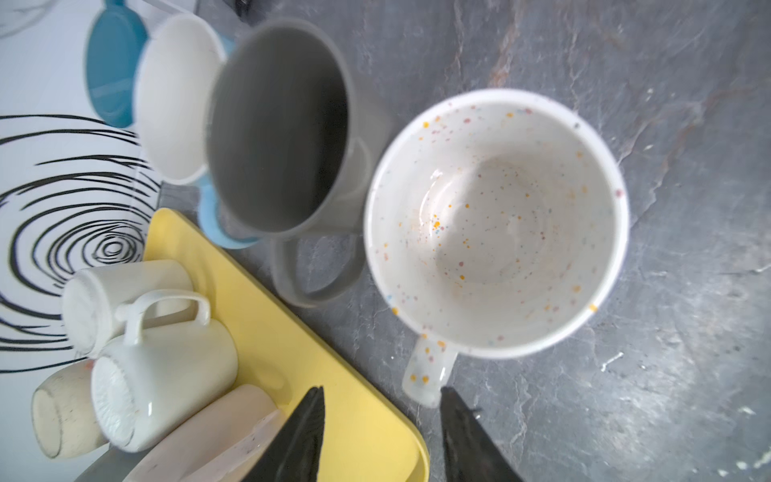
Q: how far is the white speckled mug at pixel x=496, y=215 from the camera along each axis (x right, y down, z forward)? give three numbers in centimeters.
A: [7.6, -1.9, 18.0]
